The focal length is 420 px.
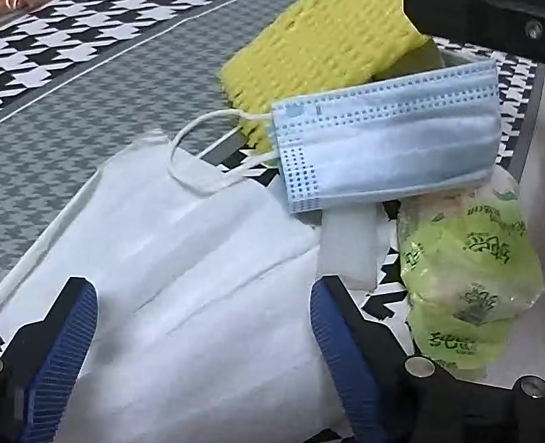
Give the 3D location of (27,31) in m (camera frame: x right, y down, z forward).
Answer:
(-0.180, -0.140, 0.251)

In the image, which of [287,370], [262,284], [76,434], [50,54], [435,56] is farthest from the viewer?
[50,54]

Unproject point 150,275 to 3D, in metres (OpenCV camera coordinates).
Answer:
(-0.042, 0.020, 0.143)

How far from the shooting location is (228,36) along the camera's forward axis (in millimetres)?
256

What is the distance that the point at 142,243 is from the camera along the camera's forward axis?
0.506 ft

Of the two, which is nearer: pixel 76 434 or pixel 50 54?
pixel 76 434

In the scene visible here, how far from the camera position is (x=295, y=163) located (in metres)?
0.151

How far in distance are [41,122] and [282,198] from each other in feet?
0.439

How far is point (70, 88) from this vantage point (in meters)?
0.211

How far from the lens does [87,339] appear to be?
0.106m

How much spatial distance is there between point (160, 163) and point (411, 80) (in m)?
0.111

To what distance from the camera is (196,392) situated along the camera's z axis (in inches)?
4.25

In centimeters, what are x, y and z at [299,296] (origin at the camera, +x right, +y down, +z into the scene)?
(1.0, 2.6, 14.3)

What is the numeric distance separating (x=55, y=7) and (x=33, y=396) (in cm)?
32.1

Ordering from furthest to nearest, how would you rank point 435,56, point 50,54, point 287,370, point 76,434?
point 50,54
point 435,56
point 287,370
point 76,434

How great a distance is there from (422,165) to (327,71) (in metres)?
0.056

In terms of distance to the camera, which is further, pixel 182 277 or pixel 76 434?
pixel 182 277

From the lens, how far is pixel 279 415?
111 millimetres

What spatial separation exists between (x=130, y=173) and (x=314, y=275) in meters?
0.089

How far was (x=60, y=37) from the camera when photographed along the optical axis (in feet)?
0.806

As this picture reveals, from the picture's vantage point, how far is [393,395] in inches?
3.03

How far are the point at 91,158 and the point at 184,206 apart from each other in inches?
2.15

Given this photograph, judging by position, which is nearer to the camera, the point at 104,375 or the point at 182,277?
the point at 104,375
